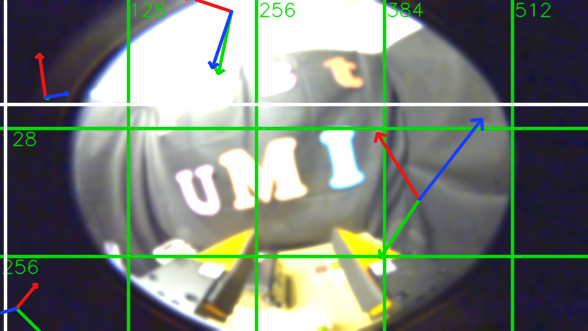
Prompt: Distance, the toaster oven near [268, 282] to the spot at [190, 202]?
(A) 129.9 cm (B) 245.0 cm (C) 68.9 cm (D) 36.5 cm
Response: (C)

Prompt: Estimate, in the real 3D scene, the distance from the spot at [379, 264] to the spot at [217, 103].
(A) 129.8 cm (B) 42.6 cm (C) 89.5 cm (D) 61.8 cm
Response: (C)

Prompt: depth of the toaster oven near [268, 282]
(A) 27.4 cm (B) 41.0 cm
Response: (A)

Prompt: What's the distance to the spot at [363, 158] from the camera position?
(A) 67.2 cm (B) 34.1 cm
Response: (A)

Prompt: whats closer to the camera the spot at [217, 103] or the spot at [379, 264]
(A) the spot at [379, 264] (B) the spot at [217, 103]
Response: (A)

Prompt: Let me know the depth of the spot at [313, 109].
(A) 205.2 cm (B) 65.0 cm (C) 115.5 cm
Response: (B)

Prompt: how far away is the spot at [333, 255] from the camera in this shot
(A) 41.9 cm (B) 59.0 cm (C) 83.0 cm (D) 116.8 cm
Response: (B)

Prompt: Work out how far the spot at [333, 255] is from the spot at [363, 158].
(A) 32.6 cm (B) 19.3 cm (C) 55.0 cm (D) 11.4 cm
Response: (C)

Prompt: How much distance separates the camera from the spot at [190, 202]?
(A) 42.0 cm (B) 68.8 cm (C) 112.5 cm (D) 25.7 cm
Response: (B)

